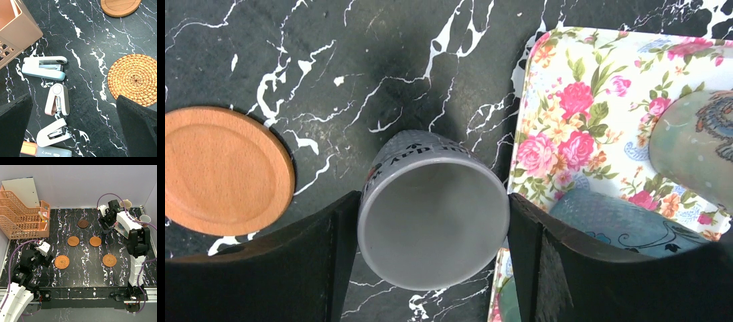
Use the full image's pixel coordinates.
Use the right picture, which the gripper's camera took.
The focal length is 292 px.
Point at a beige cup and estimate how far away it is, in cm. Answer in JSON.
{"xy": [694, 151], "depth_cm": 19.1}
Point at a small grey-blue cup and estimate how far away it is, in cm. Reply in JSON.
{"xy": [433, 208], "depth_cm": 17.4}
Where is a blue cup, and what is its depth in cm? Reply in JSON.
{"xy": [627, 222], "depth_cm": 17.1}
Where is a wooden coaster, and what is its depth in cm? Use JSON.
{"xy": [222, 171], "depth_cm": 18.6}
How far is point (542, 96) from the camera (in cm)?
20.5
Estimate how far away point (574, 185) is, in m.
0.24
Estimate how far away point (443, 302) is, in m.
0.26
